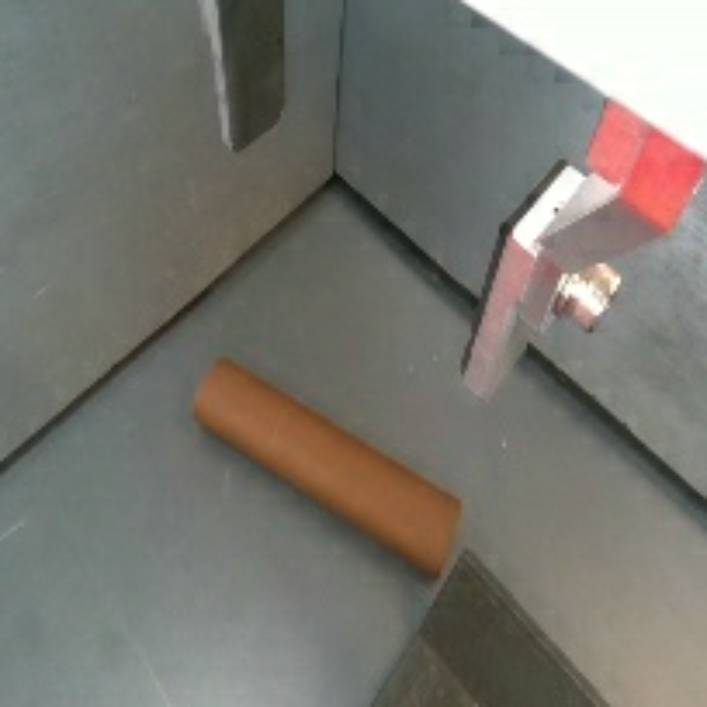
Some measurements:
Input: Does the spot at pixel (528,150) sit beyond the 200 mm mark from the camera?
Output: Yes
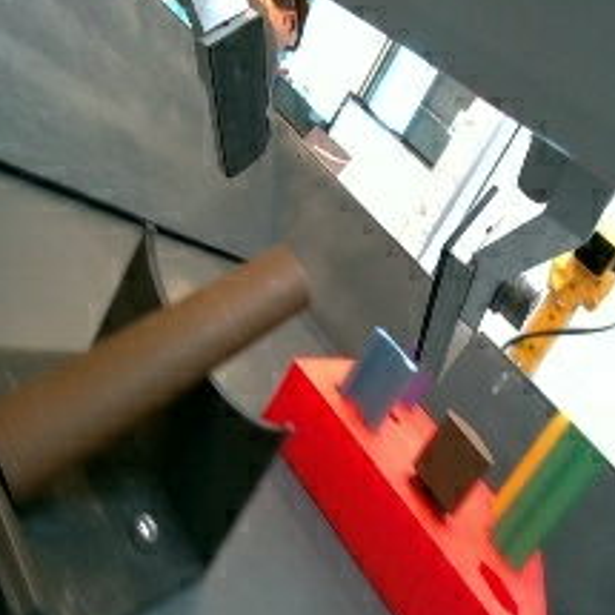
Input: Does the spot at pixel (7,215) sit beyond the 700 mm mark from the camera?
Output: No
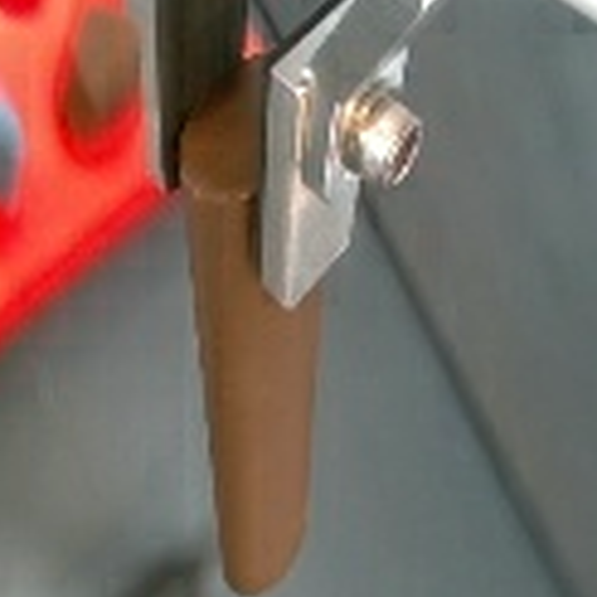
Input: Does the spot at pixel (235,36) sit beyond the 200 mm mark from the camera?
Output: No
